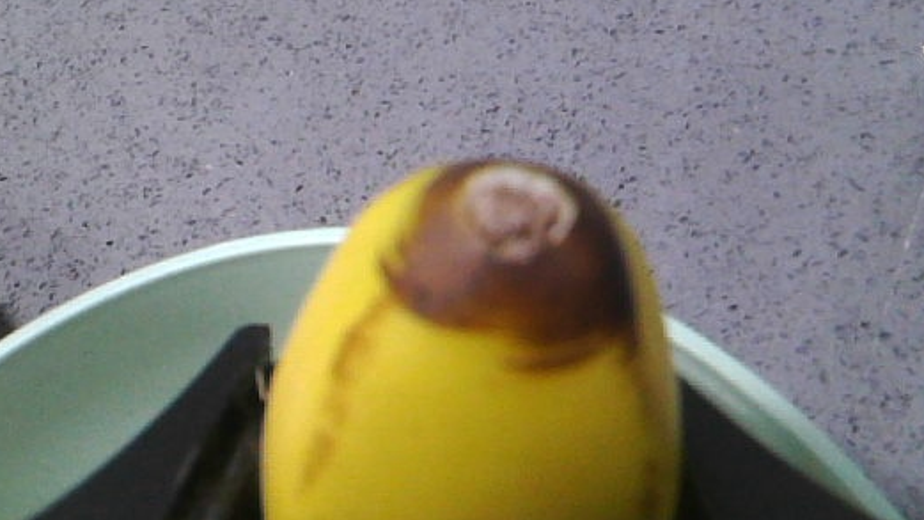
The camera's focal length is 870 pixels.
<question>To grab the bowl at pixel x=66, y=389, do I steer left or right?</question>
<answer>left</answer>
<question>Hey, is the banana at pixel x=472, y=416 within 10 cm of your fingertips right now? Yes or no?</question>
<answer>yes</answer>
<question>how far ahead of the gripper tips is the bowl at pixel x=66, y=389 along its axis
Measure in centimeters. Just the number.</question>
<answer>4.3</answer>
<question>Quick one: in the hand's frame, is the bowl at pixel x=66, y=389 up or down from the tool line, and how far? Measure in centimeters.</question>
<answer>down 3.2</answer>
